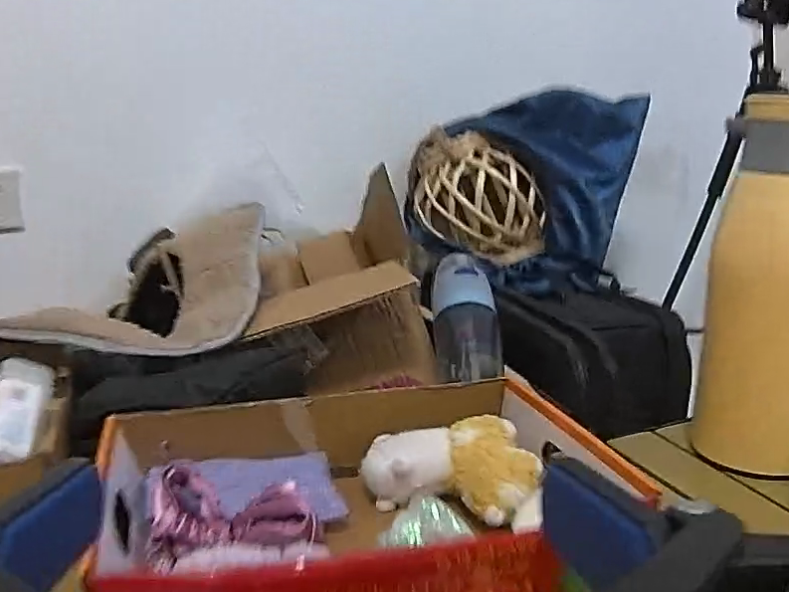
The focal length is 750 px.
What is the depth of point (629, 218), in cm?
126.9
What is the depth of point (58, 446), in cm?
51.4
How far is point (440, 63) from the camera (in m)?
1.124
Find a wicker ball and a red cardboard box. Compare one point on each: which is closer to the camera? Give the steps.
Wicker ball: at (475, 193), depth ≈ 101.3 cm
Red cardboard box: at (369, 588), depth ≈ 36.2 cm
Compare the depths: 36.2 < 101.3
Answer: red cardboard box
